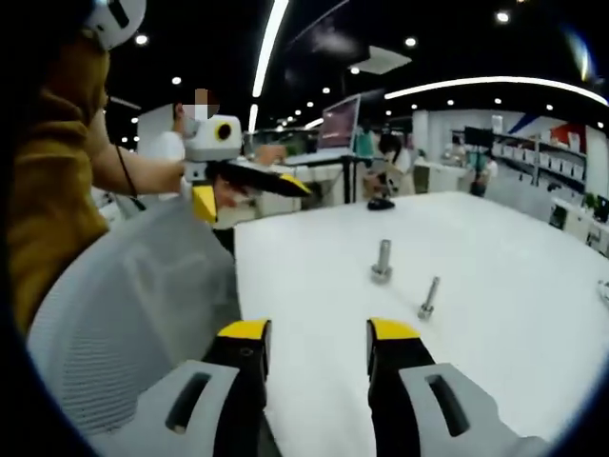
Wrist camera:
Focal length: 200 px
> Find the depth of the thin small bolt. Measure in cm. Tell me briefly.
Looks like 20.9 cm.
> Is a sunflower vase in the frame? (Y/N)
N.
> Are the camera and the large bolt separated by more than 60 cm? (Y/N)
N.
